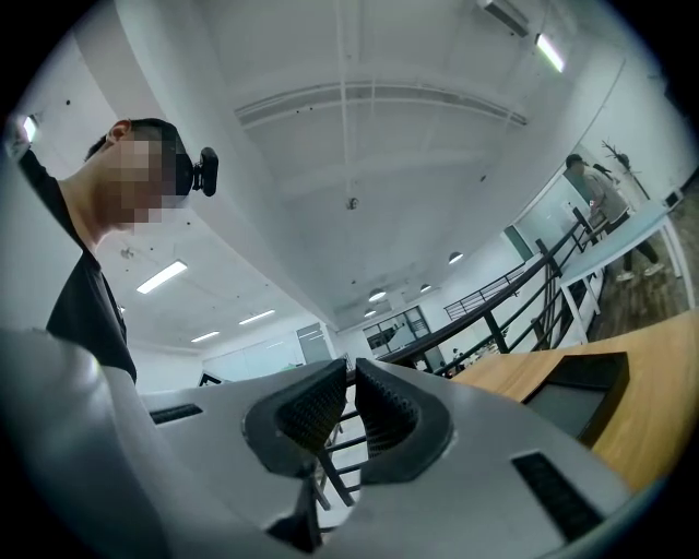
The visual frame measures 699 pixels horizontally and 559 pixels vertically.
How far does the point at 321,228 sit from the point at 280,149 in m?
1.783

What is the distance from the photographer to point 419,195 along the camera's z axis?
3488mm

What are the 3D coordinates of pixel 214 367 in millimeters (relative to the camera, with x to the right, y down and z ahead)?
(-5231, 3457, 4848)

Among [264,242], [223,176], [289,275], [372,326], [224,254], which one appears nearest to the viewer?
[223,176]

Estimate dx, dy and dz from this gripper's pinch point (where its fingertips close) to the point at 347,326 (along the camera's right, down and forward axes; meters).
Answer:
(-0.106, 2.276, 7.541)

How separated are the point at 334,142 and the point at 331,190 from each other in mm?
834

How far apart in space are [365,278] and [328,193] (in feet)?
12.669

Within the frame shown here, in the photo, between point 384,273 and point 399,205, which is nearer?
point 399,205

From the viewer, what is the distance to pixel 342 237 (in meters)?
3.860

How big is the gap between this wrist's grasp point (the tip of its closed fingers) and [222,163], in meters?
1.520

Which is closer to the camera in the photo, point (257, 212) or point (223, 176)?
point (223, 176)

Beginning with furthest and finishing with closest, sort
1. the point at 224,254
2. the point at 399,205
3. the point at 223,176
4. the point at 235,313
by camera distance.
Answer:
1. the point at 235,313
2. the point at 399,205
3. the point at 224,254
4. the point at 223,176

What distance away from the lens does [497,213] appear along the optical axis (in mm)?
4104

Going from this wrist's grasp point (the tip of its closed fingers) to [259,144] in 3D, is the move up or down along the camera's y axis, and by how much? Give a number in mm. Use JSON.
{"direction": "up", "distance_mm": 1720}

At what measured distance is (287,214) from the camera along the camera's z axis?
2.725 meters

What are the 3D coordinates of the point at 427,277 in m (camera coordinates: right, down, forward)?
(3.582, -0.003, 7.249)

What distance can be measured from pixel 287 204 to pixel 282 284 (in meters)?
1.436

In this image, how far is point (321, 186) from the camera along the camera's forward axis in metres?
2.510

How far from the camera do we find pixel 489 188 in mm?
3752

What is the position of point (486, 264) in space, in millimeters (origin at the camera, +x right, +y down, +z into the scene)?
(5058, -490, 5113)

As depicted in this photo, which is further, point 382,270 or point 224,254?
point 382,270

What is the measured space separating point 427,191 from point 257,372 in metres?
7.506

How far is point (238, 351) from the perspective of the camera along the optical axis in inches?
203.68

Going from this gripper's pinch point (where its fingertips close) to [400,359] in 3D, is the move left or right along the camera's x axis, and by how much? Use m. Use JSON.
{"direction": "right", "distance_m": 0.318}

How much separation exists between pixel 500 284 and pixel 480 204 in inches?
112.69

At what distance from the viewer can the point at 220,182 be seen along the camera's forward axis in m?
0.814

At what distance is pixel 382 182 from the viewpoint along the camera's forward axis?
2.860m
